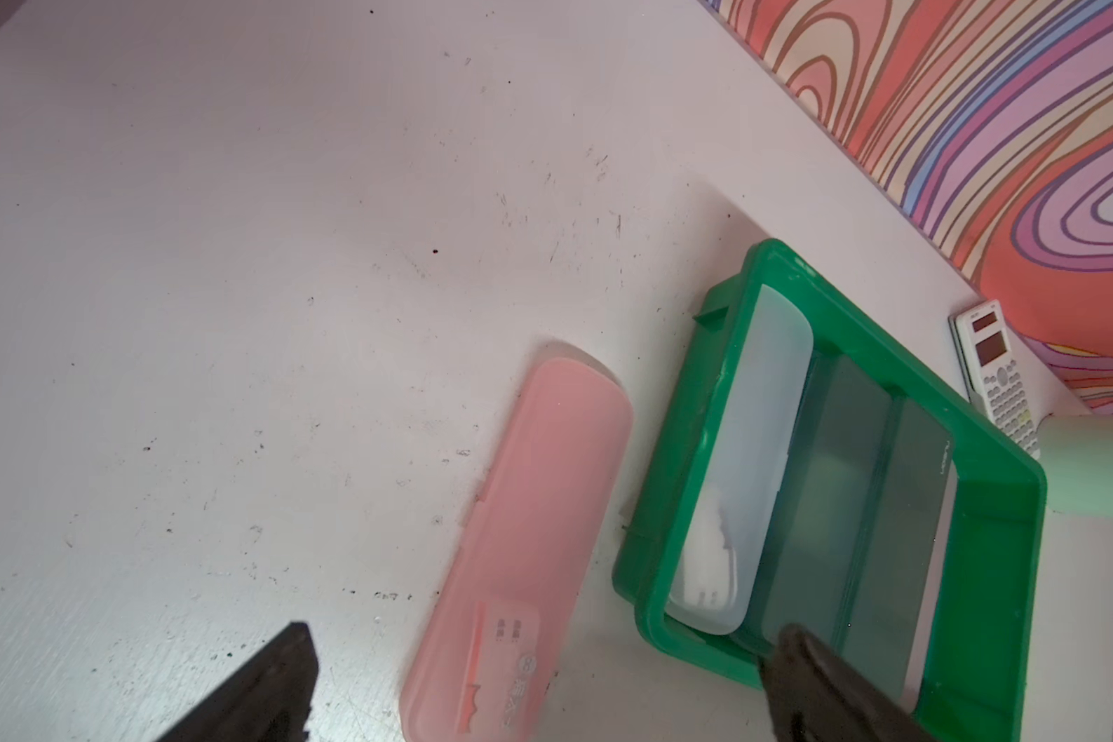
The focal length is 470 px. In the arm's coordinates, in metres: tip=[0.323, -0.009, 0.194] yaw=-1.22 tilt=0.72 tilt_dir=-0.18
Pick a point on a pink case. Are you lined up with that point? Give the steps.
Pink case: at (484, 665)
Going straight down, the gripper lands at: (406, 526)
Offset right in the picture ≈ 0.046 m
Offset up in the picture ≈ -0.074 m
Picture right, in the arm's axes = (cos(yaw), sin(yaw)) = (cos(-1.22), sin(-1.22)) = (0.344, -0.939)
Picture up, in the arm's axes = (-sin(yaw), cos(yaw)) = (0.939, 0.344)
Move = offset right × picture right + offset up × picture up = 0.046 × (0.344, -0.939) + (-0.074) × (0.939, 0.344) = (-0.054, -0.069) m
Goal = tip + move = (0.323, -0.009) + (-0.054, -0.069) = (0.269, -0.078) m
Distance to move = √((-0.054)² + (-0.069)²) = 0.088 m
Lined up (within 0.02 m)? 0.088 ≥ 0.02, so no
